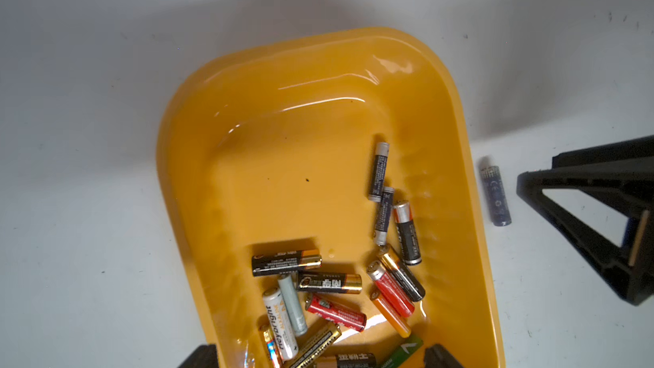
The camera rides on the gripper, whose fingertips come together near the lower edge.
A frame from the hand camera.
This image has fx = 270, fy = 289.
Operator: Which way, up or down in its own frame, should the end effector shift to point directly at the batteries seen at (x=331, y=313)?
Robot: Down.
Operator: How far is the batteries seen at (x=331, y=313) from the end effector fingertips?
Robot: 10.7cm.
